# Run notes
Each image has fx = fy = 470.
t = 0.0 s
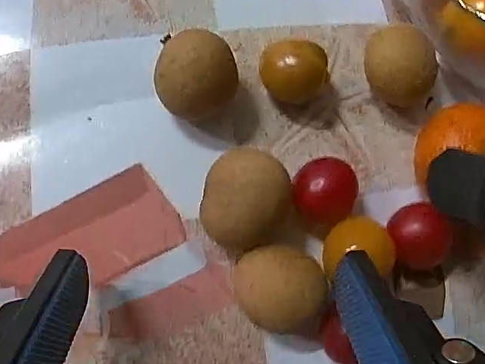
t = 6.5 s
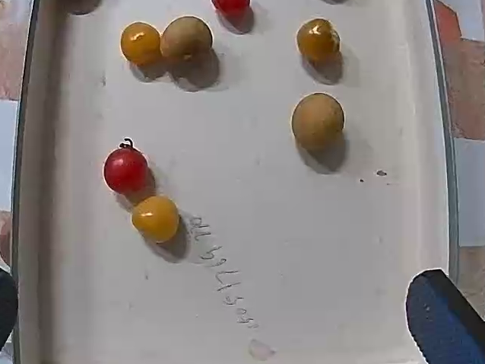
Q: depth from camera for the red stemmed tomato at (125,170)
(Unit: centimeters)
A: Roughly 21.7 centimeters.
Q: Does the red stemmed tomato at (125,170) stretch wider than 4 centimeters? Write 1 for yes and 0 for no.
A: 0
